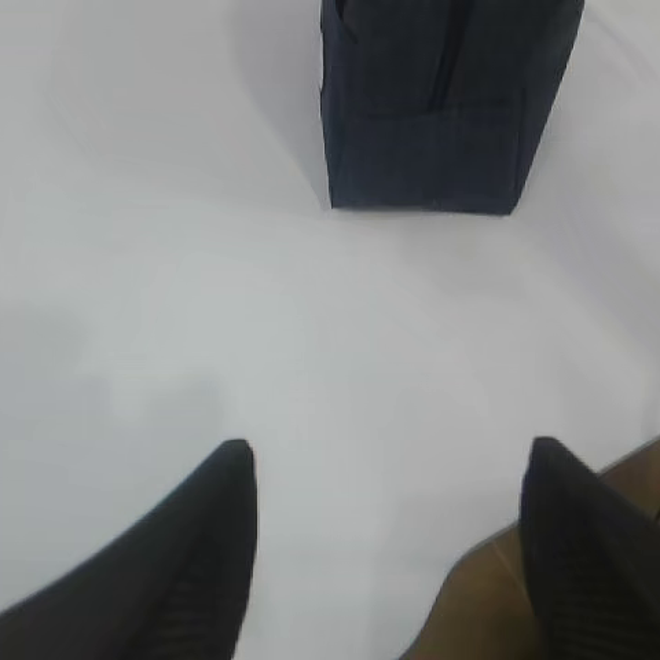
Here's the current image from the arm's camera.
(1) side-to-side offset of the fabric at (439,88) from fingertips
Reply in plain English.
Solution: Close to 0.029 m to the right.
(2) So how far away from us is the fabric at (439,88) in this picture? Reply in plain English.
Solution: Estimated at 0.361 m.
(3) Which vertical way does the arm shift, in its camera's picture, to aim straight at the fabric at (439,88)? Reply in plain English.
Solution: The gripper should go up.
